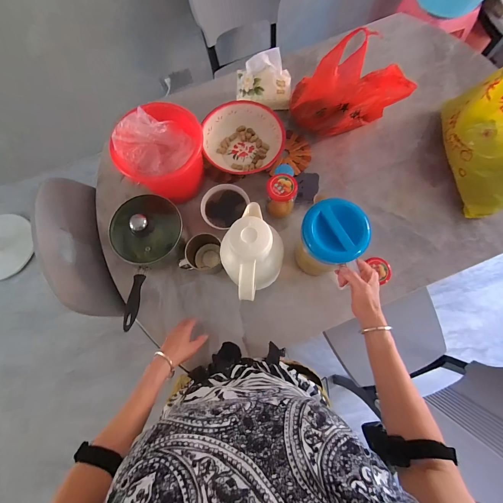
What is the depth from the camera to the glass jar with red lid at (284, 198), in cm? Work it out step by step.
Opposite edges: (282, 174), (282, 218)
Actual size parallel to the image plane ≈ 11.4 cm
Size in pixels = 218 − 174 = 44 px
Focal length ≈ 260 px
Depth = focal length × actual size ÷ size in pixels = 260 × 11.4 ÷ 44 = 67.4 cm
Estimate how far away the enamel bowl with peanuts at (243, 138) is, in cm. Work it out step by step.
Opposite edges: (202, 138), (285, 138)
Actual size parallel to the image plane ≈ 23.5 cm
Size in pixels = 285 − 202 = 83 px
Depth = focal length × actual size ÷ size in pixels = 260 × 23.5 ÷ 83 = 73.6 cm
